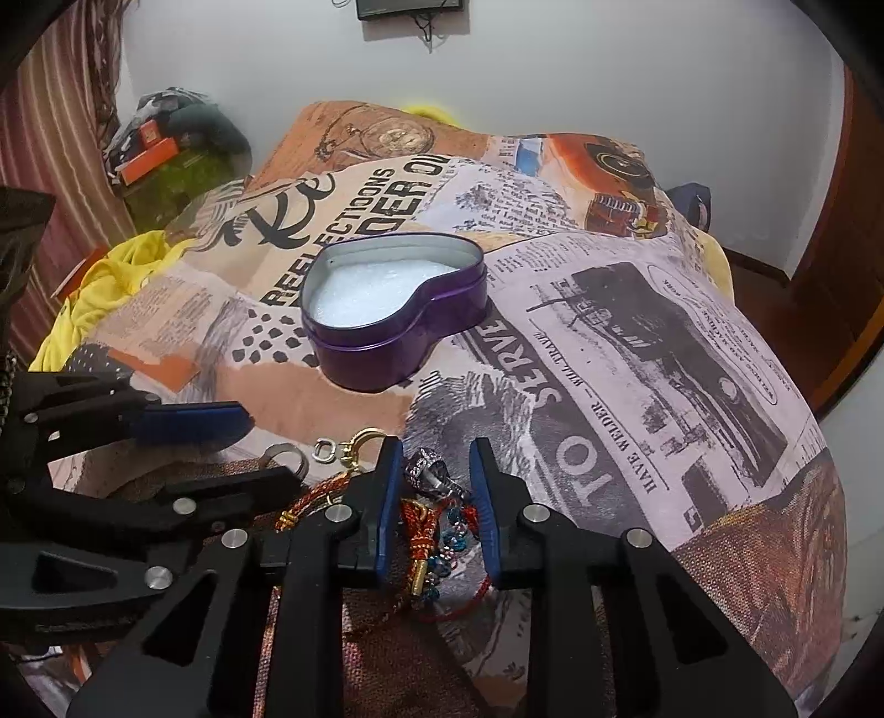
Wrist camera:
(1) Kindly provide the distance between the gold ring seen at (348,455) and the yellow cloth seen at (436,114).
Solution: 56.0 inches
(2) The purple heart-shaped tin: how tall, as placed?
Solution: 1.2 inches
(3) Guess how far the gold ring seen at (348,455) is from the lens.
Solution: 5.2 inches
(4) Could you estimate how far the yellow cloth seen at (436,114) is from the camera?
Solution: 43.3 inches
